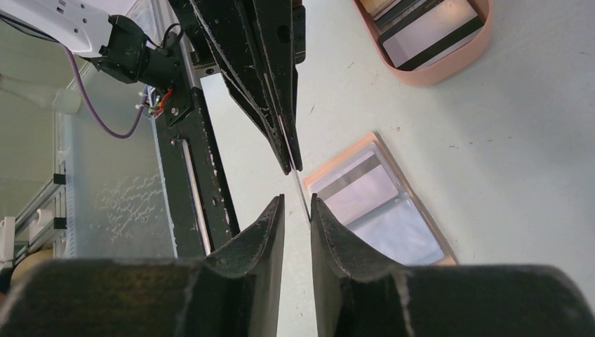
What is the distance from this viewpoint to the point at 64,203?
2.469 ft

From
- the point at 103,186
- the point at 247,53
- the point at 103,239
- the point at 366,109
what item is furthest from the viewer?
the point at 103,186

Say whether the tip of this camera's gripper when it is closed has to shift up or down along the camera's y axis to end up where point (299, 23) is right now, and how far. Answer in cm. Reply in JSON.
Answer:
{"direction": "up", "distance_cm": 10.5}

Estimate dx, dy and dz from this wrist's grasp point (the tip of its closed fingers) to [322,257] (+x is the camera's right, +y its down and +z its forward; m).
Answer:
(0.008, 0.007, -0.068)

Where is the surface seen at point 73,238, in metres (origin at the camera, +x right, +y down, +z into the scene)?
(-0.525, 0.161, 0.692)

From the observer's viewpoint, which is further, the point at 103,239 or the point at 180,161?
the point at 103,239

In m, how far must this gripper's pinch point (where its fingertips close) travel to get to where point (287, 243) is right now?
0.238

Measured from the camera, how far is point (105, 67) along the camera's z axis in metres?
0.458

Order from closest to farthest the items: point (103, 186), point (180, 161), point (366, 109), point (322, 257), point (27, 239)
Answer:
point (322, 257) → point (366, 109) → point (180, 161) → point (103, 186) → point (27, 239)

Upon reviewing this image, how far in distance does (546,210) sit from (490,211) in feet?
0.128

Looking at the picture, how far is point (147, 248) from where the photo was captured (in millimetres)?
524

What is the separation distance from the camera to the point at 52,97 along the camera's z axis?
77.6 cm

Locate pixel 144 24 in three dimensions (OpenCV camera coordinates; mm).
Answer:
(-356, -329, 687)

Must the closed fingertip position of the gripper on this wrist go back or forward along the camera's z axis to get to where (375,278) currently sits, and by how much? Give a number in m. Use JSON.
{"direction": "back", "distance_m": 0.112}

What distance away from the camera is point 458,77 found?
0.298 meters

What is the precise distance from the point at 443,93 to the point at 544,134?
9.3cm

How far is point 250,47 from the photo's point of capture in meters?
0.155

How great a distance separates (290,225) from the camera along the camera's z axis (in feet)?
1.239

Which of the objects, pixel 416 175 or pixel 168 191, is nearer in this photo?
pixel 416 175

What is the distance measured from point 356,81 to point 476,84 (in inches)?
4.99

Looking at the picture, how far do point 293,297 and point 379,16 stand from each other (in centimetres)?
33.8

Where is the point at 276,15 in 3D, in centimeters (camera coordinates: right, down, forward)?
(-1.2, -7.6, 15.0)

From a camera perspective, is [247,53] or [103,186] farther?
[103,186]

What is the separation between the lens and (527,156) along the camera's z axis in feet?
0.839

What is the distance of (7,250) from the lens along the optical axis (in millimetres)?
817

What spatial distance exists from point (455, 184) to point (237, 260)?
0.264m

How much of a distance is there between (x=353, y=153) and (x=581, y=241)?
0.669ft
